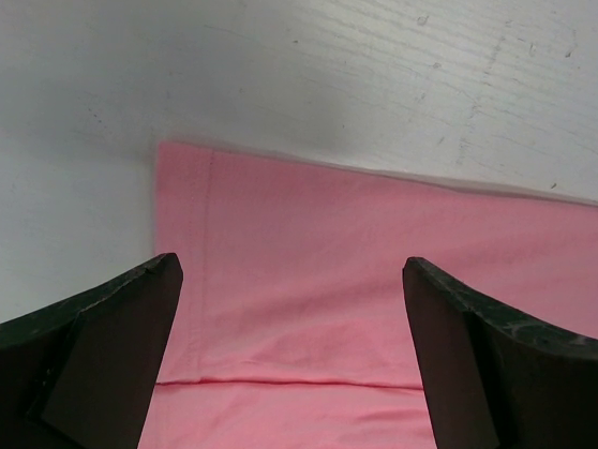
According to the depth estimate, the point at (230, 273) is 219 mm from the camera.
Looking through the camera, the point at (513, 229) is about 217 mm away.
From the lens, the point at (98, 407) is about 96 mm away.
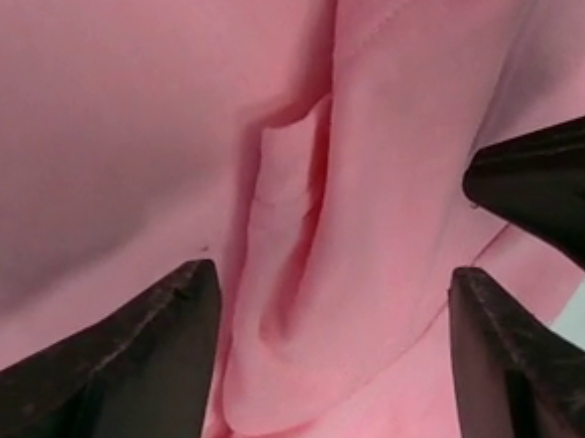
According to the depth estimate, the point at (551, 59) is 232 mm from the camera.
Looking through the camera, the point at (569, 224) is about 199 mm away.
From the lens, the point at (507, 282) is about 263 mm away.
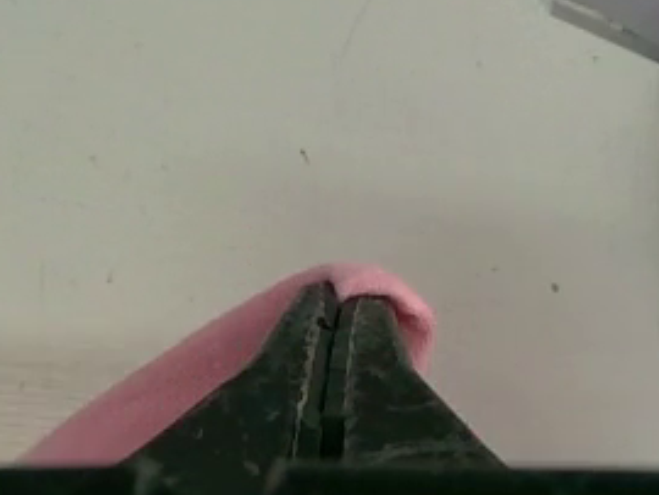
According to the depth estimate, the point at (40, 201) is 452 mm from the camera.
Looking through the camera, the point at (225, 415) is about 95 mm away.
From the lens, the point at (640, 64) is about 769 mm away.
